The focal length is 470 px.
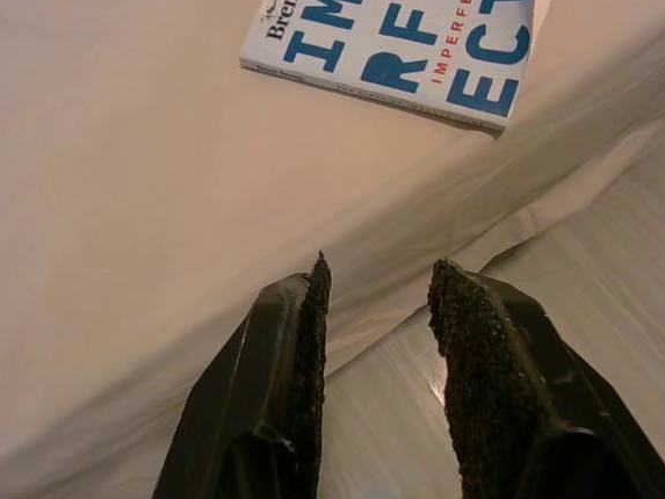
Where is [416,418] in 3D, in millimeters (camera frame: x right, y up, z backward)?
(121, -243, -677)

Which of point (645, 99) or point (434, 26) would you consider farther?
point (645, 99)

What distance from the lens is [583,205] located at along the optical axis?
518 mm

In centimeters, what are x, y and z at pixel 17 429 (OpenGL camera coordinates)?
(-20.6, -11.8, -30.7)

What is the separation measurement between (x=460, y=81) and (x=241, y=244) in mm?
185

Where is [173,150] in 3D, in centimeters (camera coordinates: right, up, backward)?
(-11.8, 7.3, -34.7)

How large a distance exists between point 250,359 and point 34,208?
35.1 cm

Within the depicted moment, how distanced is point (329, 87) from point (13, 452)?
328 millimetres

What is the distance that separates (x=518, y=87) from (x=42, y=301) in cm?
35.4

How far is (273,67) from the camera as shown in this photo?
1.152ft

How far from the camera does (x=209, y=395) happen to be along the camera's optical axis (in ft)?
0.222

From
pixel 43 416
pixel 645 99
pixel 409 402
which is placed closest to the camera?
pixel 43 416

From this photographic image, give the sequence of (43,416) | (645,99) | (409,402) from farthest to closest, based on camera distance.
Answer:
(409,402)
(645,99)
(43,416)

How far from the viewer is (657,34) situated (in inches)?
13.26

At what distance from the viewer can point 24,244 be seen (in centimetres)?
34.0

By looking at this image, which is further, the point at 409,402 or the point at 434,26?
the point at 409,402

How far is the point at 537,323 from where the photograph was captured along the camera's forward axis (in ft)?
0.238

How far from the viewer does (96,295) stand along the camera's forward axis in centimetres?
32.3

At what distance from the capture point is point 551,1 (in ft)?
1.097

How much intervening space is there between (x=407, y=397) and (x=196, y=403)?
0.662 metres

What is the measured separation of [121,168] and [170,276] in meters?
0.095

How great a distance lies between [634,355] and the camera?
0.651m
